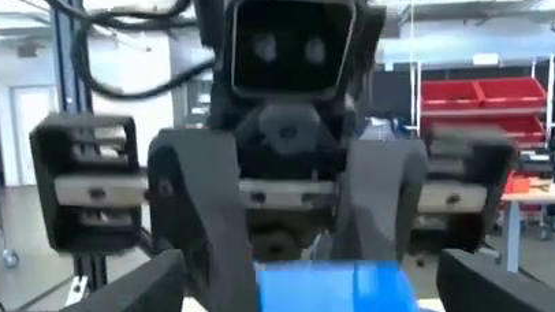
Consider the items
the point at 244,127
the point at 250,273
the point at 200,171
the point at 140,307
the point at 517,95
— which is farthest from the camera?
the point at 517,95

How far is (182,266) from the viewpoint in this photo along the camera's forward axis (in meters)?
0.100

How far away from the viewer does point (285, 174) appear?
7.12 inches

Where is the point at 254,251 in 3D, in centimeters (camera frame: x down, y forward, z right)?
(4.2, 19.5, -1.0)

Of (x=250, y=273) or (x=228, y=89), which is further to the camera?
(x=228, y=89)

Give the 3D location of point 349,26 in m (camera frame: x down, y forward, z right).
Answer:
(-0.047, 0.166, 0.026)

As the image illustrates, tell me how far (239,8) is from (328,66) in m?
0.040

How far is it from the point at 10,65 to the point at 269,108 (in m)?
5.334

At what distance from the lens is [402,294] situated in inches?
3.54

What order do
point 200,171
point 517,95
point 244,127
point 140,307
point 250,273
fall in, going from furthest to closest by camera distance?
1. point 517,95
2. point 244,127
3. point 200,171
4. point 250,273
5. point 140,307

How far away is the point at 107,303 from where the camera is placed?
73 millimetres

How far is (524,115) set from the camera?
4.500 m

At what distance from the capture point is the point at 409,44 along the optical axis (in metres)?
4.949

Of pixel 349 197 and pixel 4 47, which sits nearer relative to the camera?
pixel 349 197

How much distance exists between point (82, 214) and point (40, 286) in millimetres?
3698

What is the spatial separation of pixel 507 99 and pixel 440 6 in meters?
1.230

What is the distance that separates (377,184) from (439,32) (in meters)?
5.226

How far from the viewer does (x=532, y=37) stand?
15.619 feet

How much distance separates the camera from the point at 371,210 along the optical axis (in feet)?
0.480

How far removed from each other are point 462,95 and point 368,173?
4925 mm

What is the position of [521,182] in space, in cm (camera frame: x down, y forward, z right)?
(15.3, 251.8, 137.8)

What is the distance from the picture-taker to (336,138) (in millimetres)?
186

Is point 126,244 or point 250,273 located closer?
point 250,273
